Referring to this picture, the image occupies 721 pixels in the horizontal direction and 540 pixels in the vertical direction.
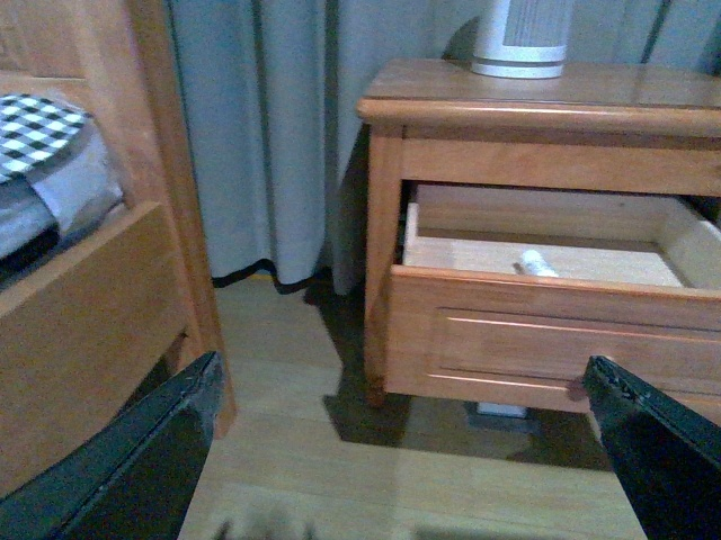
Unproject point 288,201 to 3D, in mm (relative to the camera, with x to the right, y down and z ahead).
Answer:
(-142, -149, 896)

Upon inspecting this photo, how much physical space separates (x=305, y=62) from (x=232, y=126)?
203 millimetres

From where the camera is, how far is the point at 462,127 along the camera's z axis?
1.565ft

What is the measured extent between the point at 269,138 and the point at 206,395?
823 millimetres

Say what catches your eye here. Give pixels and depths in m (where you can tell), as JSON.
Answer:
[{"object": "drawer", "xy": [541, 332], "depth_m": 0.397}, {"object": "nightstand", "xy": [530, 102]}, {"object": "bottle", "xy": [536, 263], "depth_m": 0.504}]

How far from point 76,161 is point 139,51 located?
111 mm

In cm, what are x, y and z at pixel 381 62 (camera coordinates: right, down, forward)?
(3.5, -35.0, 73.1)

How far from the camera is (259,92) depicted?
2.777 feet

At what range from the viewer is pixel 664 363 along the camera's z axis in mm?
387

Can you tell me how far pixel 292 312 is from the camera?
94.6 centimetres

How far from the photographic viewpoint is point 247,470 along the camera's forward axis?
639 mm

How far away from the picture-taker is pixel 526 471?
64.0 centimetres

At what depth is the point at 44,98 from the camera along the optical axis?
16.28 inches

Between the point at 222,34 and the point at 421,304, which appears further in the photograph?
the point at 222,34

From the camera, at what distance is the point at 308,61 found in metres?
0.764

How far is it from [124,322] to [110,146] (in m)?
0.174

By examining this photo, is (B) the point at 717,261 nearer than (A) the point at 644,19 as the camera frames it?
Yes
